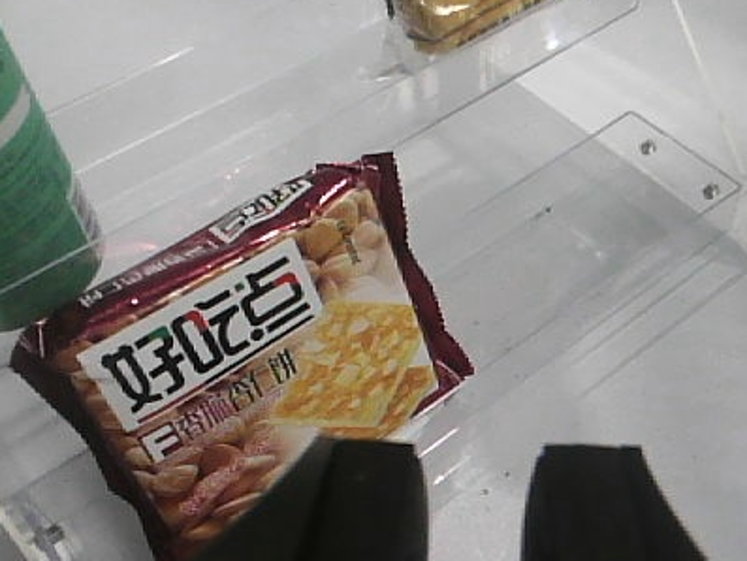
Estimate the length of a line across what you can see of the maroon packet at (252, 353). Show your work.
Real size ≈ 13.5 cm
Edges: (92, 451), (412, 257)
Size in pixels = √((412 - 92)² + (451 - 257)²) = 374 px
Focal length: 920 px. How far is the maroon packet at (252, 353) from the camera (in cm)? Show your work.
Distance from the camera = focal length × real size / size in pixels = 920 × 13.5 / 374 = 33.2 cm
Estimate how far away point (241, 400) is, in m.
0.334
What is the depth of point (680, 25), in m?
0.599
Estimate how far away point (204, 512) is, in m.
0.345
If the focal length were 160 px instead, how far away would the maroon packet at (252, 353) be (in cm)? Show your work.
Distance from the camera = focal length × real size / size in pixels = 160 × 13.5 / 374 = 5.8 cm
